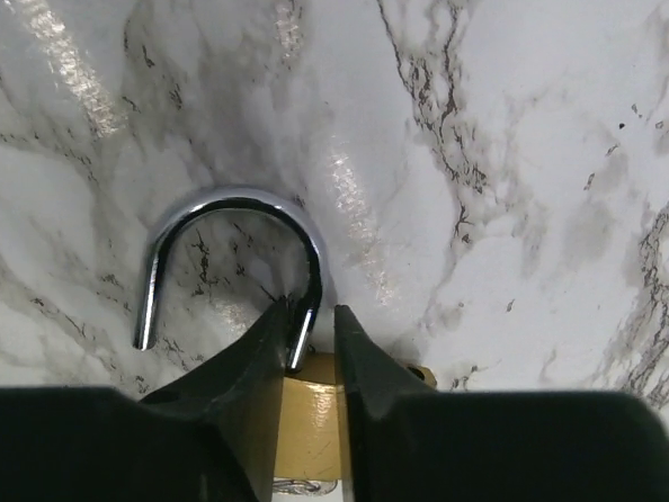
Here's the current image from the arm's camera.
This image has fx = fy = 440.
**Give me the depth of the spot at (336, 498). (in centimeters) Format: JSON**
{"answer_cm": 6.8}

**So how far away from us is the spot at (268, 329) in this picture? (in centimeters) Format: JSON**
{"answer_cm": 11.7}

**How far into the scene is the spot at (525, 57), counting from the camera? (in centimeters) Format: JSON**
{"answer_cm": 12.8}

**I'm trying to tell which is farther from the camera, the spot at (320, 15) or the spot at (34, 401). Format: JSON**
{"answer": "spot at (320, 15)"}

**Check which of the spot at (234, 234) and the spot at (88, 30) is farther from the camera. Format: JSON**
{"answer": "spot at (234, 234)"}

